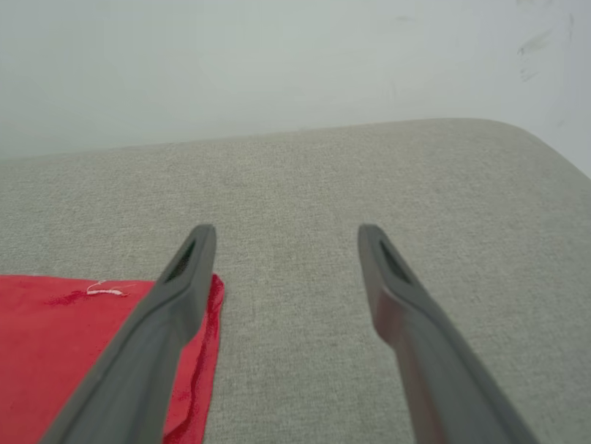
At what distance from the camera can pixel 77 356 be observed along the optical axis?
0.202m

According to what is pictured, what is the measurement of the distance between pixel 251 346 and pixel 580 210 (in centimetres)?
28.3

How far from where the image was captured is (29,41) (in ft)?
1.460

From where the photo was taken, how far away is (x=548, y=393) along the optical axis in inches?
7.55

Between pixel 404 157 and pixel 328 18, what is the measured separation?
246 mm

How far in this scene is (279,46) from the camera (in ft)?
1.596

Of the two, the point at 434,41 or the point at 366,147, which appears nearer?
the point at 366,147

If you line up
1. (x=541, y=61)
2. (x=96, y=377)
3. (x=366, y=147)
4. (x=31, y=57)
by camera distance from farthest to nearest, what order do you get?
1. (x=541, y=61)
2. (x=31, y=57)
3. (x=366, y=147)
4. (x=96, y=377)

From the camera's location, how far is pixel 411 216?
0.941 ft

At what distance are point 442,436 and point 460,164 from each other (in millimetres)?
324

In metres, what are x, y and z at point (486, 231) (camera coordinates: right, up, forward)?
(0.144, -0.007, 0.274)

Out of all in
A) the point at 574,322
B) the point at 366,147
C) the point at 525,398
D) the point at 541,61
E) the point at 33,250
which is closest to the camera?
the point at 525,398

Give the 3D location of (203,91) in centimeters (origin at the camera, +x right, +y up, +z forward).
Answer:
(-13.4, 19.0, 51.6)

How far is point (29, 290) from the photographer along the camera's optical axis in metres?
0.232

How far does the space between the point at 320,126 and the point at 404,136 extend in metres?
0.208

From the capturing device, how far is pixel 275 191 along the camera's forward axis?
31.3cm

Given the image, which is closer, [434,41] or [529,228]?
[529,228]

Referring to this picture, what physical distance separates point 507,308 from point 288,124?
0.421 meters

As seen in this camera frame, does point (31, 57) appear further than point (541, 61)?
No

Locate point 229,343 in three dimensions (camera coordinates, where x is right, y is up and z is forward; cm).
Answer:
(-3.9, -7.1, 20.9)

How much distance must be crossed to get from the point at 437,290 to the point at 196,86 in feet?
1.420

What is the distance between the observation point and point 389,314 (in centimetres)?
8.4

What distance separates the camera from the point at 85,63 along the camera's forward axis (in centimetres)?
47.1
